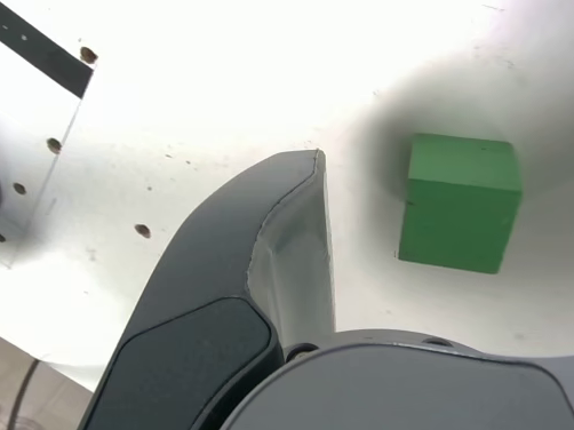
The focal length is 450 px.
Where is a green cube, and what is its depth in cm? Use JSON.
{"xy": [460, 201], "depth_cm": 16.1}
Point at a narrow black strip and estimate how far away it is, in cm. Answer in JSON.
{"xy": [25, 33], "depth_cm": 21.0}
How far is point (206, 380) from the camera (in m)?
0.06
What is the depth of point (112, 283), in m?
0.30
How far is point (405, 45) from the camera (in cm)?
17.4
